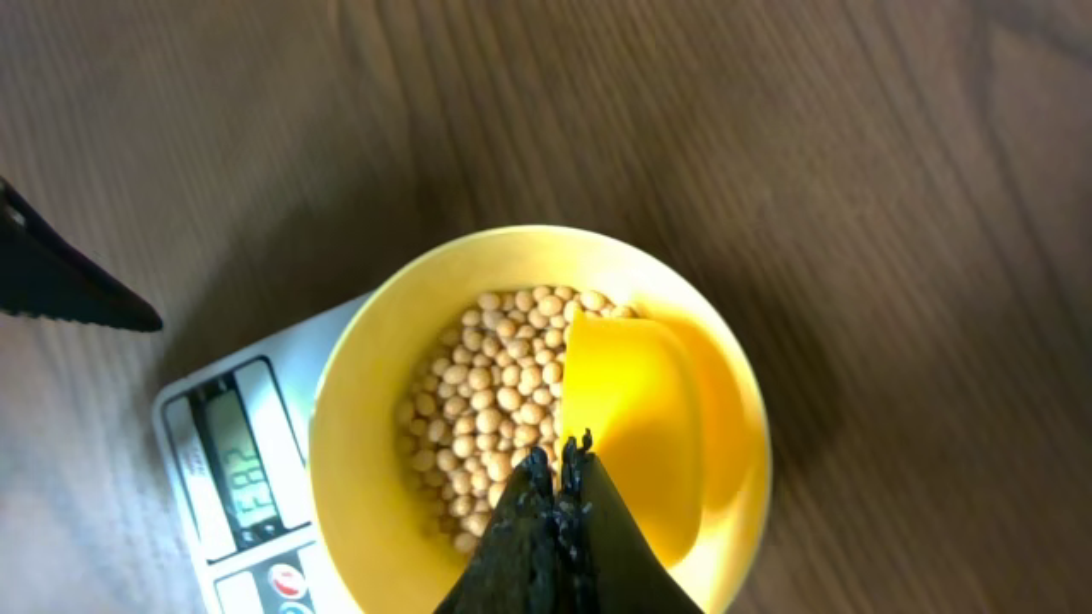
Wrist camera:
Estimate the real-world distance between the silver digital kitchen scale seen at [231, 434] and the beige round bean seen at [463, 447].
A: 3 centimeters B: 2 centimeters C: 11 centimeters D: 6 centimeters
C
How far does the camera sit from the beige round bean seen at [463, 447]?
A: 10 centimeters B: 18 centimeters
B
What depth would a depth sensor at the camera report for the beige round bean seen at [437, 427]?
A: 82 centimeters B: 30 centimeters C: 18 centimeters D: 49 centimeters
C
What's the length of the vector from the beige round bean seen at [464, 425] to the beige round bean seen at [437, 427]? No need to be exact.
1 centimeter
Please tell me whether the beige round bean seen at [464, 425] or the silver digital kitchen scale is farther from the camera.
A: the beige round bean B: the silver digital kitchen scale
B
